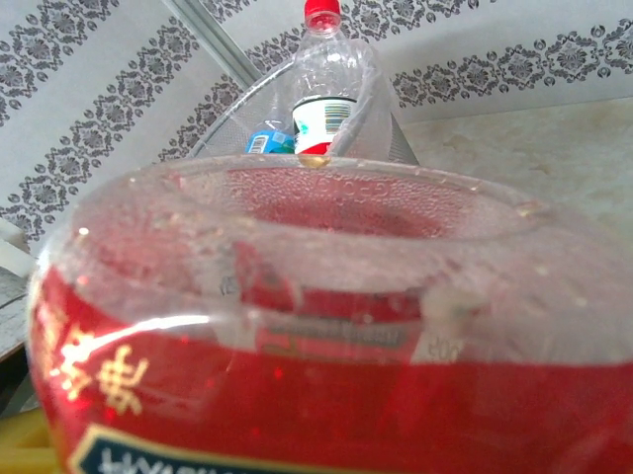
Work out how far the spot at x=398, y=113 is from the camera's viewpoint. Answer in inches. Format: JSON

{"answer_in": 27.9}

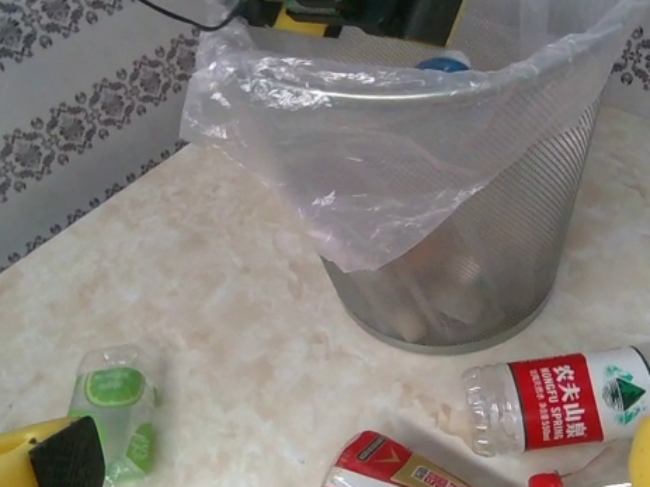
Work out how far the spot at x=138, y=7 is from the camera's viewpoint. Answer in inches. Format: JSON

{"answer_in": 27.5}

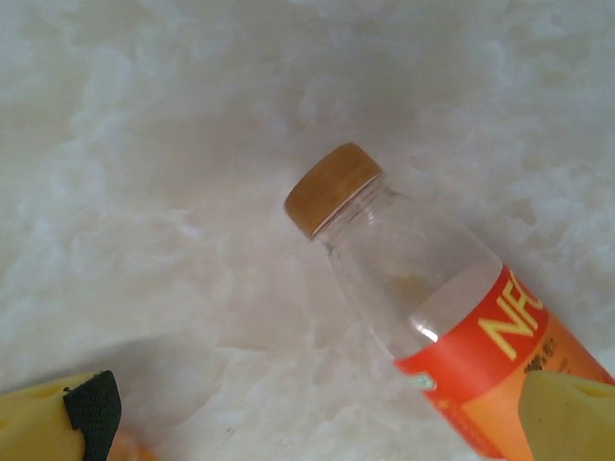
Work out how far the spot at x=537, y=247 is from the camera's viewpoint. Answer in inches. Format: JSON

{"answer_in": 7.5}

